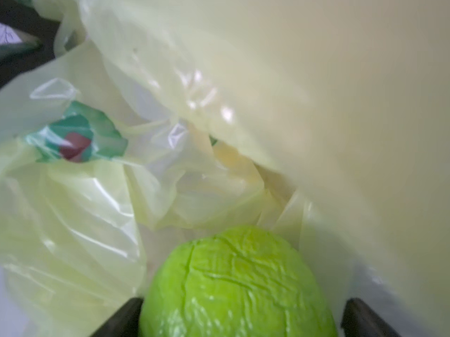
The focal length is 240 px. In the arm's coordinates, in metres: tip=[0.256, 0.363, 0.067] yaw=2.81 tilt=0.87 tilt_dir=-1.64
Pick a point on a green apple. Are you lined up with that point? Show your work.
Green apple: pixel (239, 330)
Going straight down, the gripper lands at: (246, 313)
Gap right in the picture: about 0.005 m (measured parallel to the ground, though from here the point appears left of the landing spot)
Gap up in the picture: about 0.000 m
Picture right, in the arm's axes = (cos(yaw), sin(yaw)) = (cos(2.81), sin(2.81)) = (-0.946, 0.326)
Picture up, in the arm's axes = (-sin(yaw), cos(yaw)) = (-0.326, -0.946)
Move = gap right * picture right + gap up * picture up = 0.005 * (-0.946, 0.326) + 0.000 * (-0.326, -0.946) = (-0.005, 0.002) m
Target = tip + move = (0.256, 0.363) + (-0.005, 0.002) = (0.251, 0.365) m
Distance to move = sqrt((-0.005)^2 + 0.002^2) = 0.005 m
Lined up (within 0.02 m)? 0.005 < 0.02, so yes
